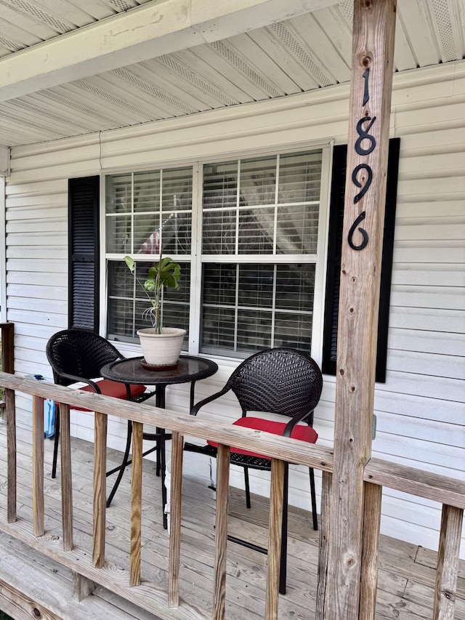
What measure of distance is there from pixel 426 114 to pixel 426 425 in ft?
5.45

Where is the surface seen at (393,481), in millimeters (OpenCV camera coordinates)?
(462, 492, 1151)

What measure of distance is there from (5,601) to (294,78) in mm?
3025

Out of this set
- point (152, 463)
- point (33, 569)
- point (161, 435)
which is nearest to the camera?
point (33, 569)

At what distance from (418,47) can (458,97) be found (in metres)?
0.34

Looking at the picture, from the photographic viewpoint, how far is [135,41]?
166 centimetres

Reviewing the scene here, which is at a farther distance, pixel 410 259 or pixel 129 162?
pixel 129 162

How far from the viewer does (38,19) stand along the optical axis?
1775mm

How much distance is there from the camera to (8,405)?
1.87 meters

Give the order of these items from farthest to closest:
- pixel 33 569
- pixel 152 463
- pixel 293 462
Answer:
1. pixel 152 463
2. pixel 33 569
3. pixel 293 462

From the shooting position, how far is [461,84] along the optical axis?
2025mm

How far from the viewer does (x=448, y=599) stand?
1109 mm

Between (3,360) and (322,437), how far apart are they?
311cm

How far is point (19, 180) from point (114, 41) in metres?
2.57

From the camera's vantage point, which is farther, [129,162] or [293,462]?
[129,162]

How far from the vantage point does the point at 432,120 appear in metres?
2.10

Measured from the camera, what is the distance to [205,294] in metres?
2.91

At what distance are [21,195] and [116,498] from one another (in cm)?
289

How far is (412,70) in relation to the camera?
6.91 ft

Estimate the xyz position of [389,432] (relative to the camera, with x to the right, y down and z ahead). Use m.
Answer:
(0.89, 0.70, 2.29)

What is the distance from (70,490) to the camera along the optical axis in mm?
1758

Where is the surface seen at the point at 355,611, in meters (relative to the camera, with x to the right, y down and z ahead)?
(0.38, 0.92, 1.23)

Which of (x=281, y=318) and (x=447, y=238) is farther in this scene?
(x=281, y=318)
